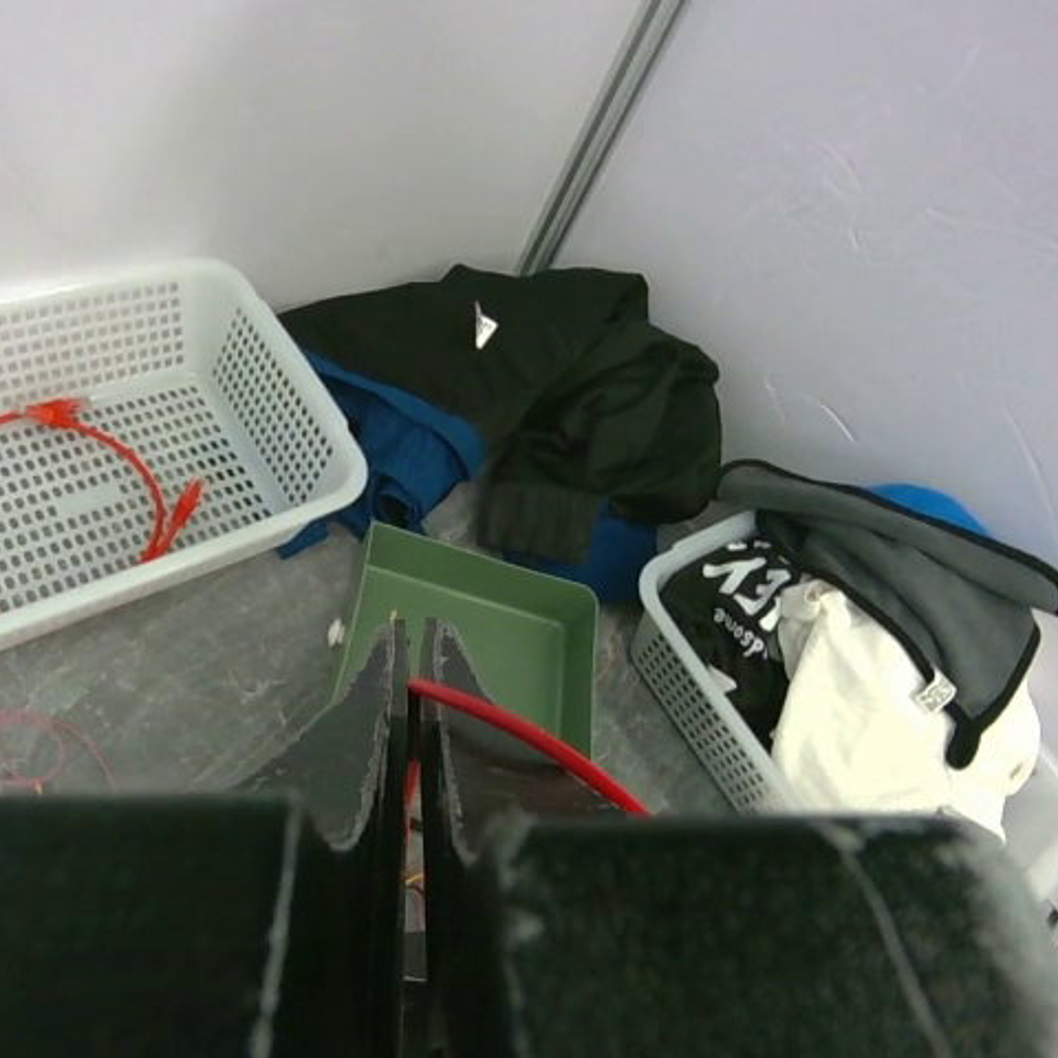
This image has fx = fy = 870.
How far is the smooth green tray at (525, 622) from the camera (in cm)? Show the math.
Real size ≈ 19.7 cm
Edges: (356, 604), (593, 667)
Size in the image = √((593 − 356)² + (667 − 604)²) = 245 px
Depth = focal length × real size ÷ size in the image = 870 × 19.7 ÷ 245 = 70.0 cm
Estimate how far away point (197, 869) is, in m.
0.03
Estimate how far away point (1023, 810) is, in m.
0.69
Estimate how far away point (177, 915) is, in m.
0.03
